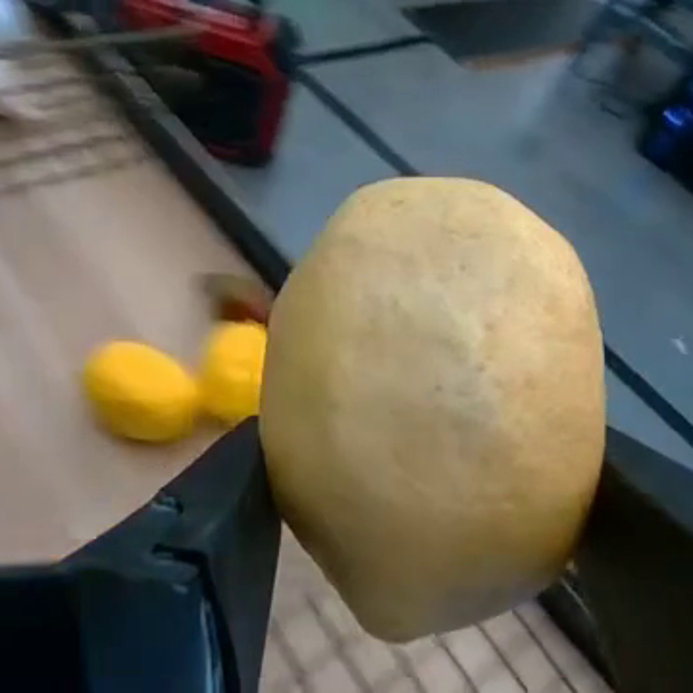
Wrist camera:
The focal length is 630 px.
gripper aperture needed for the pale yellow fruit, in meters? Tell me briefly.
About 0.049 meters, judging by the image.
camera to the pale yellow fruit distance pls
(Unit: meters) Answer in a sentence.
It's 0.077 meters away.
